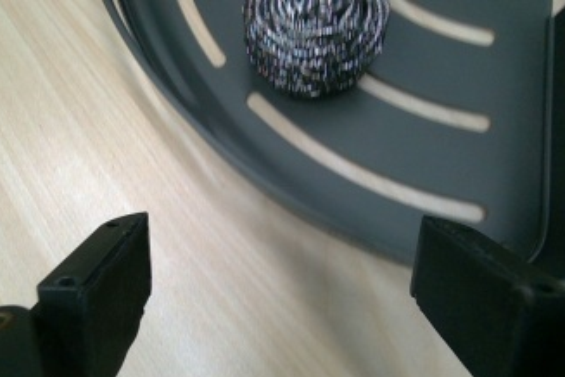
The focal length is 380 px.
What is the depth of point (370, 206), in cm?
17.0
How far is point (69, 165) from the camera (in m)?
0.192
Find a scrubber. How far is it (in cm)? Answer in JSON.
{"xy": [317, 44], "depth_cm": 14.2}
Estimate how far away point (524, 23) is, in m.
0.169
